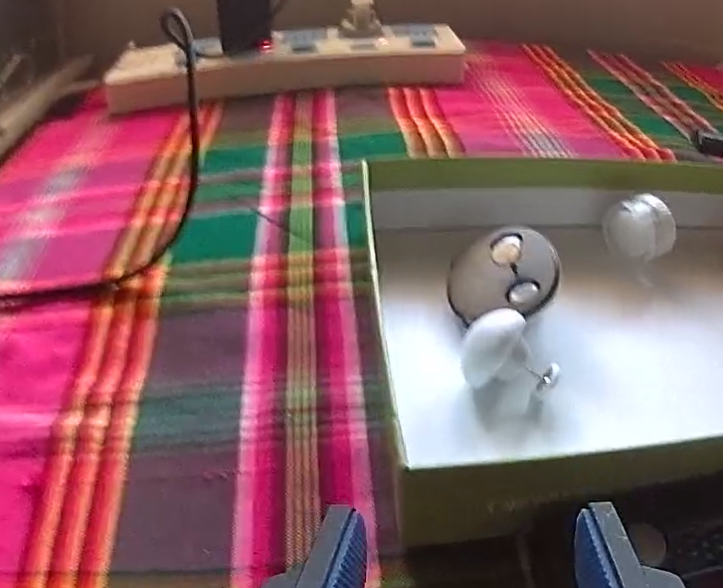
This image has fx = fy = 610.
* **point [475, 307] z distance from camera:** 0.20 meters
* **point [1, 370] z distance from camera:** 0.20 meters
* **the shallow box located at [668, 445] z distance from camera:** 0.13 meters
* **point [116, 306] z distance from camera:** 0.23 meters
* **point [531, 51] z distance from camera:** 0.49 meters
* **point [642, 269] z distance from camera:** 0.23 meters
